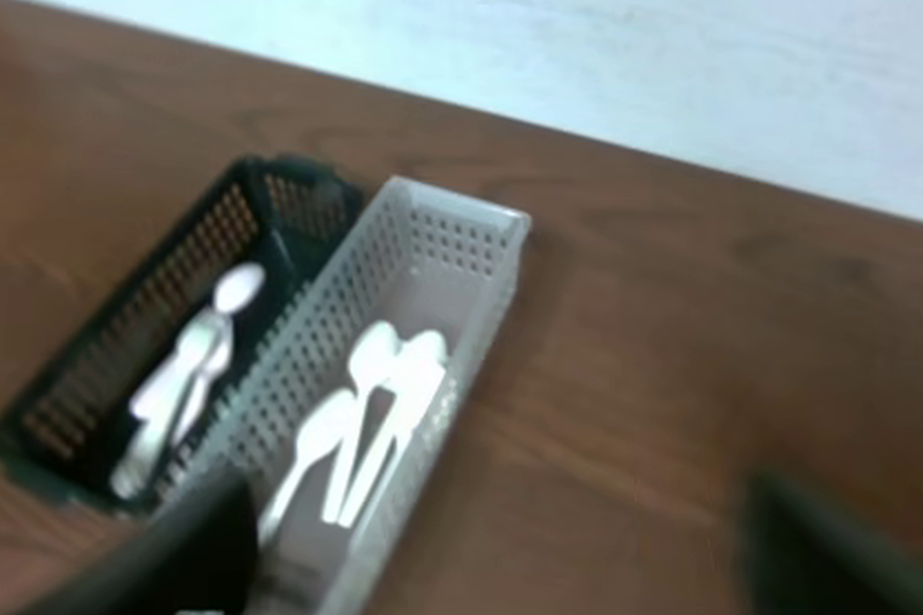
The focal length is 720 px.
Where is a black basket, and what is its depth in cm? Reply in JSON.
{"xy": [274, 216], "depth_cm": 63.4}
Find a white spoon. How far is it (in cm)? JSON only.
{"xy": [416, 380], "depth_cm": 56.0}
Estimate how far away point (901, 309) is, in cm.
59.7
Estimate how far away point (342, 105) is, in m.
0.795
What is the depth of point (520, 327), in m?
0.601
